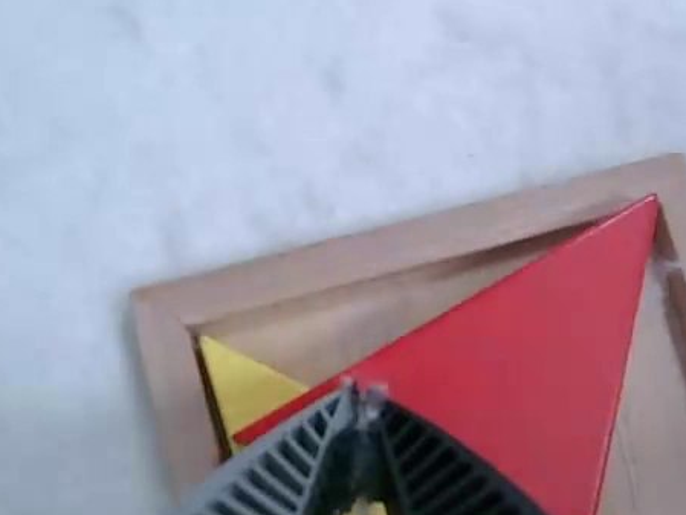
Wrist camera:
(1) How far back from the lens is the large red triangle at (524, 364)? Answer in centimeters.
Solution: It's 12.4 cm away.
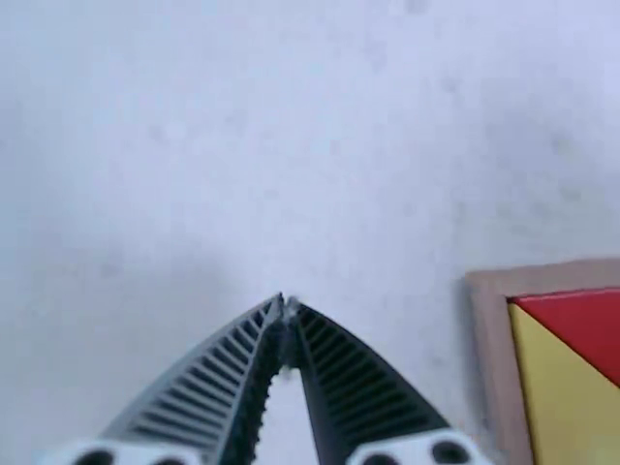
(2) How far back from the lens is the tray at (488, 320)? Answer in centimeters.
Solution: It's 14.0 cm away.
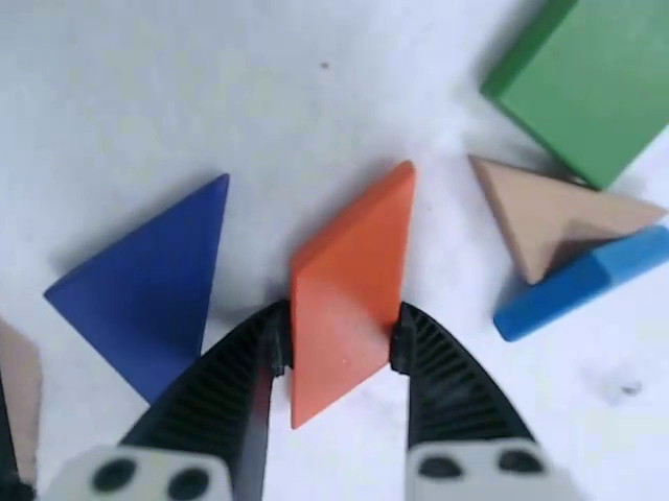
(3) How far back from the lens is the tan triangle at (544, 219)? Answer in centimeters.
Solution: It's 12.2 cm away.
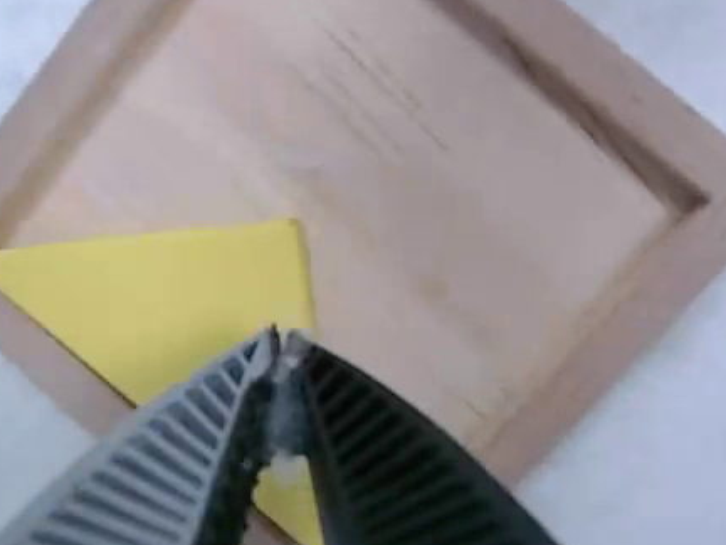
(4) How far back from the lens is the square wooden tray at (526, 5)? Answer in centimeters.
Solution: It's 13.1 cm away.
